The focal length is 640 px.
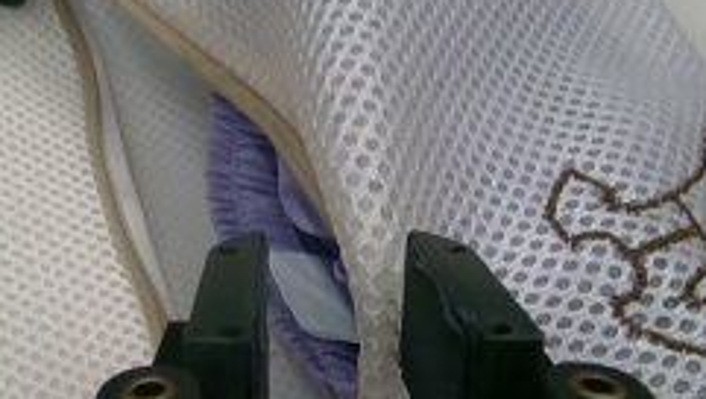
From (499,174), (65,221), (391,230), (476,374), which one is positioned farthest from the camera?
(65,221)

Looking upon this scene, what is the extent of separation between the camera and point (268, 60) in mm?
156

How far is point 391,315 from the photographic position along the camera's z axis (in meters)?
0.107

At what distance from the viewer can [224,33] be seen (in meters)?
0.167

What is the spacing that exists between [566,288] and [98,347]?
0.118m

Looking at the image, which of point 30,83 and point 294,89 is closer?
point 294,89

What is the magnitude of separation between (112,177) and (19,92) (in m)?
0.050

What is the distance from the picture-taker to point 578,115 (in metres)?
0.172

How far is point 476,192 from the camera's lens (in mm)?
139

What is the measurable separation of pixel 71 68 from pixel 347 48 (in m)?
0.126

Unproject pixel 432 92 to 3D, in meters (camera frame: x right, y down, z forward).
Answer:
(0.017, -0.024, 0.148)

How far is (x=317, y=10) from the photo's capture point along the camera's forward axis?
141 mm

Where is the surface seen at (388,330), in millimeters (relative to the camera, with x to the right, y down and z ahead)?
(6, 22, 105)

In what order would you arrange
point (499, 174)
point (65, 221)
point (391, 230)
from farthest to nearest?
point (65, 221) → point (499, 174) → point (391, 230)

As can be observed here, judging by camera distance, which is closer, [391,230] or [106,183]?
[391,230]

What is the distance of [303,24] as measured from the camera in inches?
5.54

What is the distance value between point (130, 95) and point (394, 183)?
11.4 centimetres

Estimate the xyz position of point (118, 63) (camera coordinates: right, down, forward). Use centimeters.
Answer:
(-7.6, -4.4, 20.2)

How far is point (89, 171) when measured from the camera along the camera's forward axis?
0.641 feet

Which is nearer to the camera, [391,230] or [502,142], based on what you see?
[391,230]

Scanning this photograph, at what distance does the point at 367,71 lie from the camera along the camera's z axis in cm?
13.4

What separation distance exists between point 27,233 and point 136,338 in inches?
1.89

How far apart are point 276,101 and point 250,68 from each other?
18 mm
